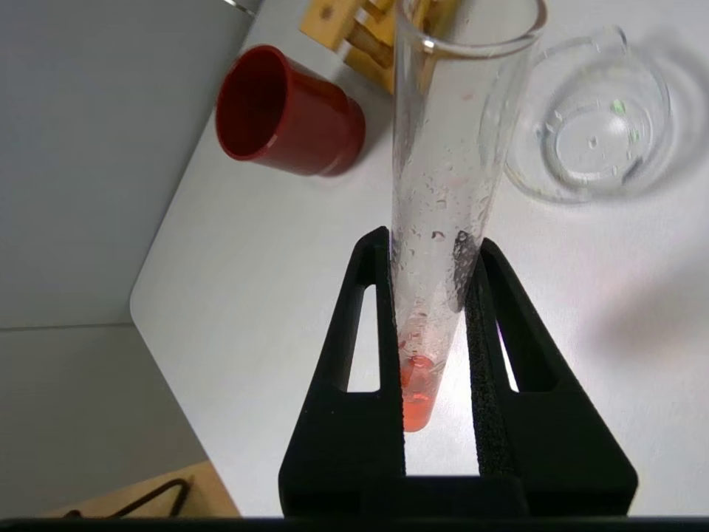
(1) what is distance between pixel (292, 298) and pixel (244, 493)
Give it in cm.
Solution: 19.8 cm
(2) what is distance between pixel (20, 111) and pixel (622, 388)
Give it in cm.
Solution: 51.2 cm
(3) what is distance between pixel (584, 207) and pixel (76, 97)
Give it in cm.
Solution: 44.0 cm
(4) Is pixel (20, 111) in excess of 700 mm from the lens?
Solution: No
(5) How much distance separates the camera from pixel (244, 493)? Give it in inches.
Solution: 18.2 in
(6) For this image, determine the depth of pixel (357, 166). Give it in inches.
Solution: 15.4 in
